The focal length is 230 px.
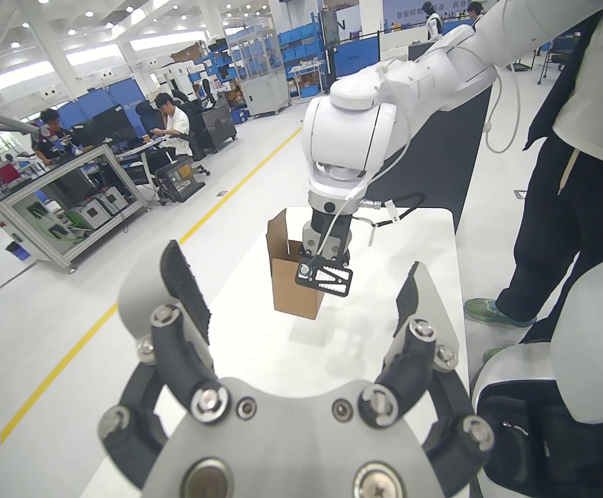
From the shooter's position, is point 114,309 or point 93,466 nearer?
point 93,466

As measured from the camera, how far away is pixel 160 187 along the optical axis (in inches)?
112.00

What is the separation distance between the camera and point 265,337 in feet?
1.704

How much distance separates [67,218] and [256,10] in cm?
650.0

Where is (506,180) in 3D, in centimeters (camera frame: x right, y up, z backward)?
(176.3, 57.9, -175.1)

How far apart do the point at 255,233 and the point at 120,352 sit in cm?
128.3

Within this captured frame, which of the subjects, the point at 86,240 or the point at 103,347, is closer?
the point at 103,347

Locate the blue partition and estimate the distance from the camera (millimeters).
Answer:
(124, 92), 4467 millimeters

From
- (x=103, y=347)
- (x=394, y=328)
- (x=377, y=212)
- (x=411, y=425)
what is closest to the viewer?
(x=411, y=425)

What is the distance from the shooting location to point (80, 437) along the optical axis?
1.074m

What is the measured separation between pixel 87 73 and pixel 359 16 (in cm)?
641.0

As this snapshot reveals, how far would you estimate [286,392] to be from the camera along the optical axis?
0.423 m

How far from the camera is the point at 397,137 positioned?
29.7cm

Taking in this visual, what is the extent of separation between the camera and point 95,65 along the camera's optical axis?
4.634 meters

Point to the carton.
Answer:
[291,286]

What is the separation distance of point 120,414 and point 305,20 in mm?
7948

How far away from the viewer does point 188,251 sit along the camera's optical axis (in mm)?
2047

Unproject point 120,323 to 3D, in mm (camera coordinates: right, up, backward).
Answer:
(-1268, -530, -1596)

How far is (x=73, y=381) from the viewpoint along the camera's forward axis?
52.45 inches
